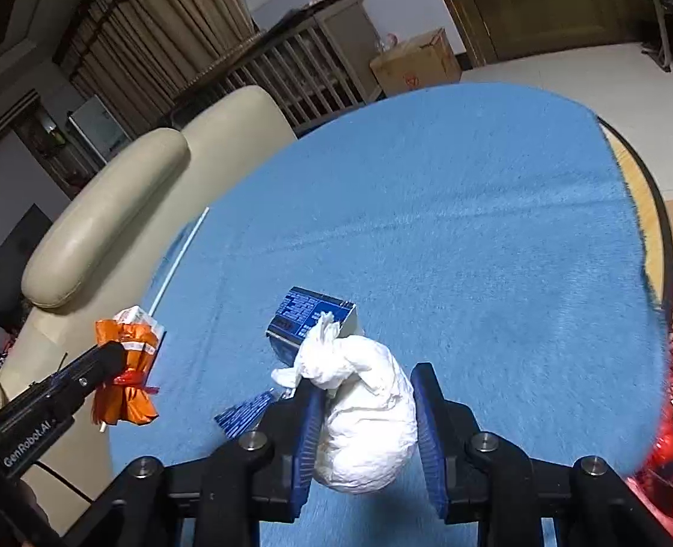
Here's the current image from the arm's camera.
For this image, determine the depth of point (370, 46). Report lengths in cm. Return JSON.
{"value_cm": 208.0}
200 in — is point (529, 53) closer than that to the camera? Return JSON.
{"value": true}
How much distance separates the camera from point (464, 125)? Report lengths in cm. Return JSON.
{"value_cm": 49.1}
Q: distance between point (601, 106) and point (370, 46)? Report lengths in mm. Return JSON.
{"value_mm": 1483}
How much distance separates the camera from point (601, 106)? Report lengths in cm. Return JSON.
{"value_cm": 125.4}
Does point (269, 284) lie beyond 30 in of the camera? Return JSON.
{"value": false}
